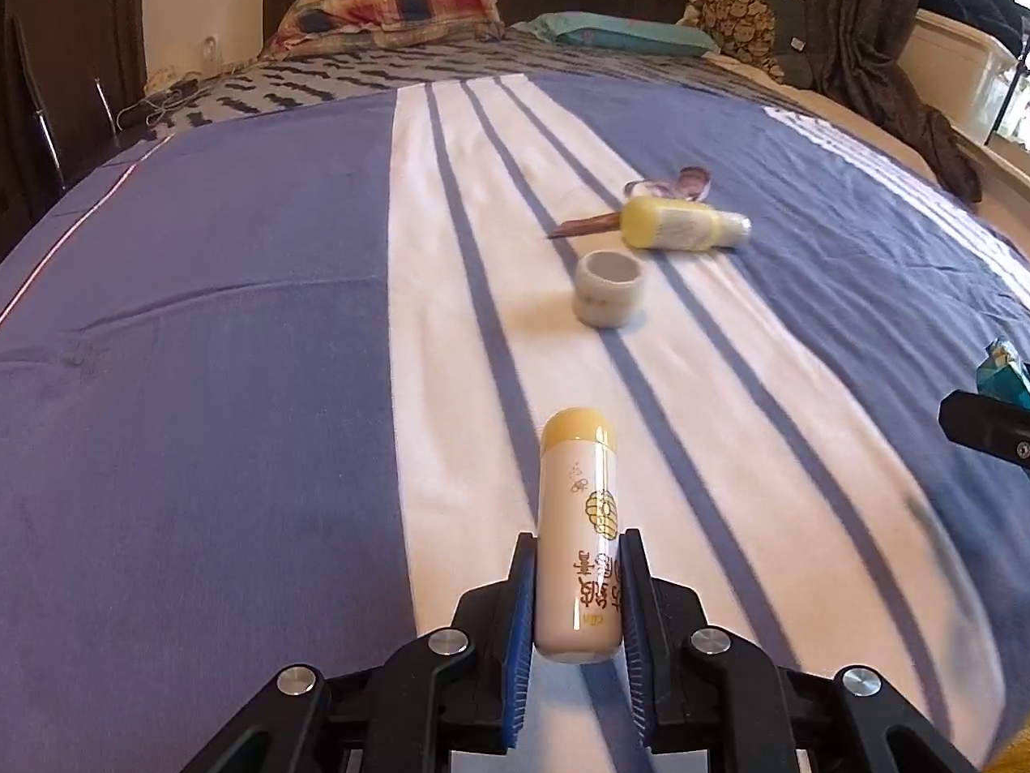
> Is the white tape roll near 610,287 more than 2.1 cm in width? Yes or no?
yes
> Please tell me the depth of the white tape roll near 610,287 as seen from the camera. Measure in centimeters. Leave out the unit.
22
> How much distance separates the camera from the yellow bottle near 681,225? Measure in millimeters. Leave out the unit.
269
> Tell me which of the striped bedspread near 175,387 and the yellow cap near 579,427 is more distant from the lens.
striped bedspread
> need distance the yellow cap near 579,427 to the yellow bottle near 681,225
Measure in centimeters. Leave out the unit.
19
